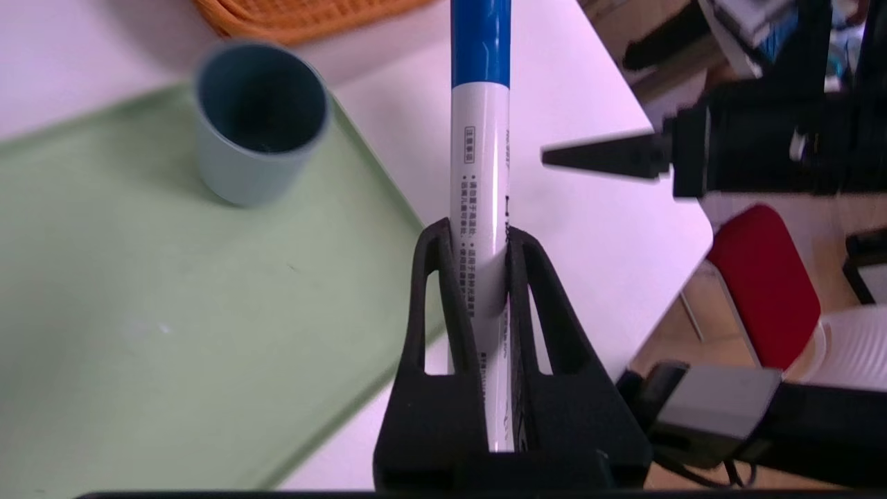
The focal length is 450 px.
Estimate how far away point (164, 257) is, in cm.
29.5
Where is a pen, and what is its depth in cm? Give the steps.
Position in the image: (479, 152)
Endpoints: (450, 225), (506, 225)
Span in pixels = 506 − 450 = 56 px
Actual span ≈ 1.4 cm
Depth = focal length × actual span ÷ span in pixels = 450 × 1.4 ÷ 56 = 11.2 cm
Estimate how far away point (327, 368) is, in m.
0.33
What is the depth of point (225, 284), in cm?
30.9
